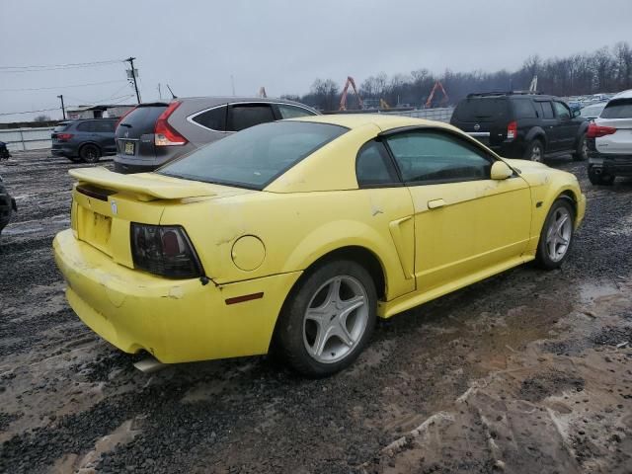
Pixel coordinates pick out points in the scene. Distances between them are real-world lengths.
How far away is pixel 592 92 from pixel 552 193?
7265 cm

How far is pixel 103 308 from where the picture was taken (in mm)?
2699

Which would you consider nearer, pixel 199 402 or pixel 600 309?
pixel 199 402

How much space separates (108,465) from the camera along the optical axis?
7.63 feet

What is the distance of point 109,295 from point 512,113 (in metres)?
10.00

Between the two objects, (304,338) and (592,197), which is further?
(592,197)

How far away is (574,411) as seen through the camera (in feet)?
8.68

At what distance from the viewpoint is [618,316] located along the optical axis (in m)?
3.76

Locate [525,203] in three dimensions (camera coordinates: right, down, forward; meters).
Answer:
(1.69, -0.27, 4.17)

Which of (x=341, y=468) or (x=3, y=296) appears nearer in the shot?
(x=341, y=468)

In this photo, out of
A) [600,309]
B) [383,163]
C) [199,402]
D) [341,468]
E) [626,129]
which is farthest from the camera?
[626,129]

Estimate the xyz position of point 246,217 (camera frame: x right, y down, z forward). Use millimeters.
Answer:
(-344, -95, 2553)

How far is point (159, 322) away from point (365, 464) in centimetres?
114

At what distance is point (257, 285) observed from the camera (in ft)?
8.42

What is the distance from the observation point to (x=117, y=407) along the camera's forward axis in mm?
2760

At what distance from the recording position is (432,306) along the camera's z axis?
13.3ft

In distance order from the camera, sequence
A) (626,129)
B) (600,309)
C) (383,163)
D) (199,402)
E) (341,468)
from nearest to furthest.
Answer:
(341,468), (199,402), (383,163), (600,309), (626,129)

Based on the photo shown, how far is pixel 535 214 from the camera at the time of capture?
4297 millimetres

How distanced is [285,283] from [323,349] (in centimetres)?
60

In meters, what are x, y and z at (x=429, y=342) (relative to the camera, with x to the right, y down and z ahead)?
(0.75, 0.70, 3.45)

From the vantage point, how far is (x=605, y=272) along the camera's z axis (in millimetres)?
4711

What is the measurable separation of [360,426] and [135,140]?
5.91 meters

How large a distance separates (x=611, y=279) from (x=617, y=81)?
252 ft
